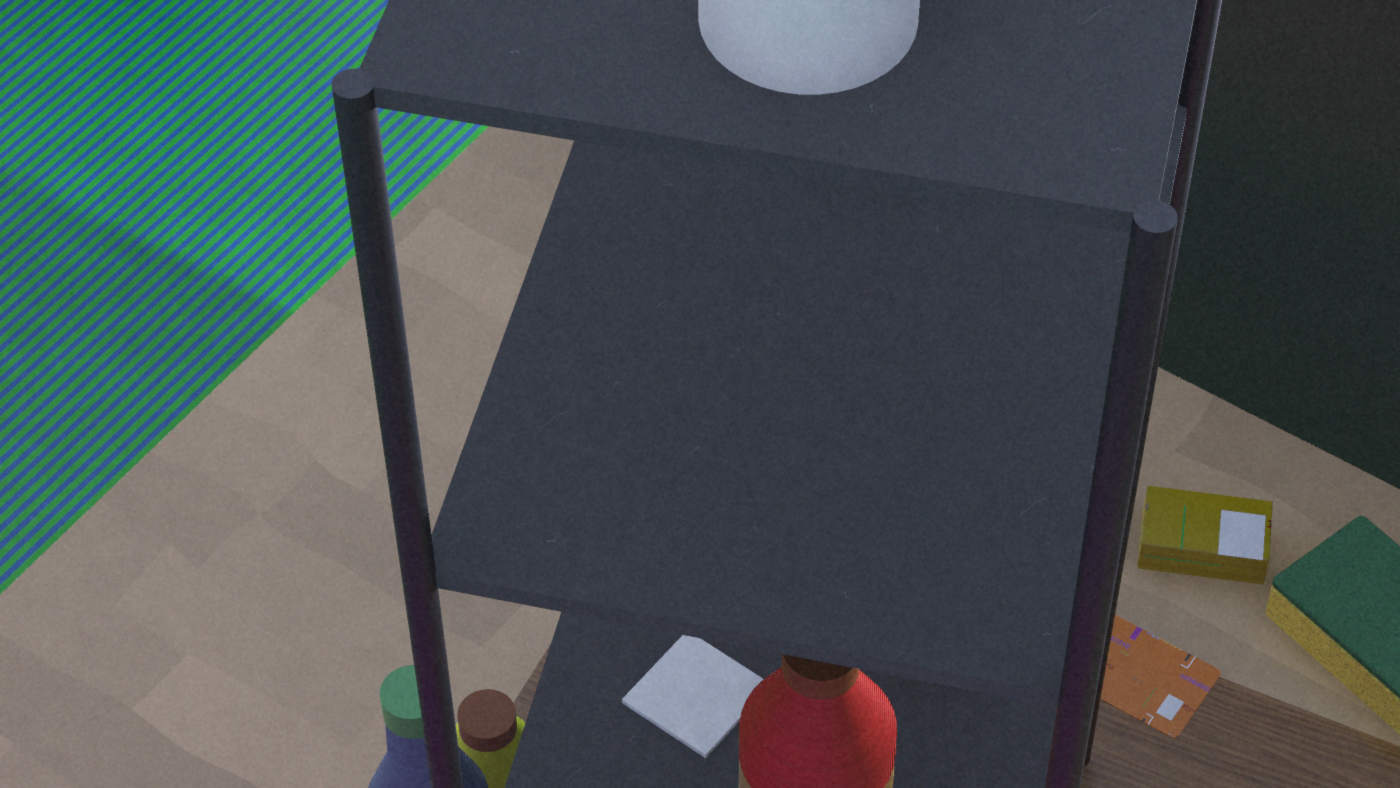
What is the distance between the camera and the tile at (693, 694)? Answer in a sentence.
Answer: The tile at (693, 694) appears at a camera distance of 1.36 meters.
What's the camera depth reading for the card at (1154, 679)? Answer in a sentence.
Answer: In camera coordinates, the card at (1154, 679) has a depth of 1.68 meters.
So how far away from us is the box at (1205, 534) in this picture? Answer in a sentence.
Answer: Relative to the camera, the box at (1205, 534) sits at a depth of 1.71 meters.
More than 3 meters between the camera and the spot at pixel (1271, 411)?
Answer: No.
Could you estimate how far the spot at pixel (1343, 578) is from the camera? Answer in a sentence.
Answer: Along the camera's viewing axis, the spot at pixel (1343, 578) is 1.68 meters out.
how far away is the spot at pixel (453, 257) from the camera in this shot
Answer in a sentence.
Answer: The spot at pixel (453, 257) appears at a camera distance of 1.88 meters.
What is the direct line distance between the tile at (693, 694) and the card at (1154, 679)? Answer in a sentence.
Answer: The distance of the tile at (693, 694) from the card at (1154, 679) is about 0.41 meters.
